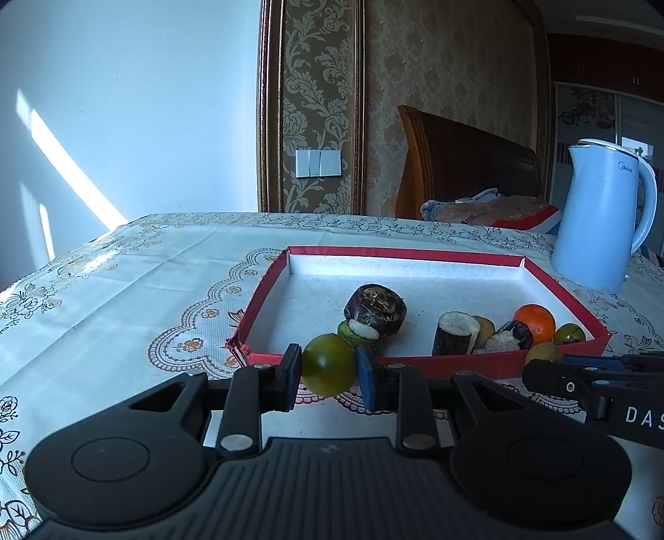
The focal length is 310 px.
Q1. camera to pixel <338, 144> distance pls
A1. About 39.4 in.

Q2. camera to pixel <424, 299> distance pls
A2. About 12.7 in.

Q3. camera to pixel <120, 396> distance pls
A3. About 6.9 in.

Q4. camera to pixel <193, 125> distance pls
A4. About 30.1 in.

